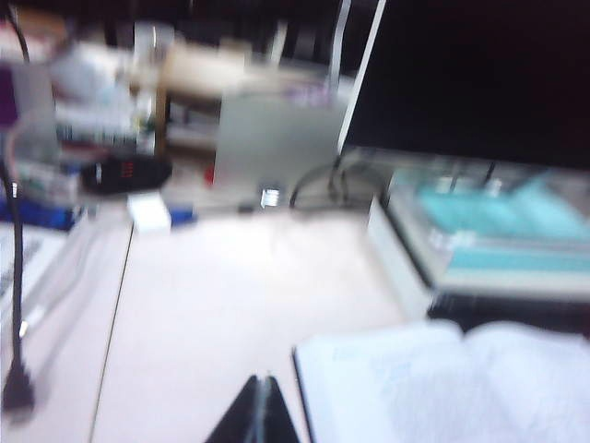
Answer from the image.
Comparing how far the spot at column 220, row 410 and the spot at column 218, row 141 are from the camera, the farther is the spot at column 218, row 141.
In camera coordinates, the spot at column 178, row 243 has a depth of 51.0 centimetres.
Relative to the camera, the spot at column 549, row 91 sits at a depth of 42.0 centimetres.
The depth of the spot at column 547, row 92 is 42.0 centimetres.
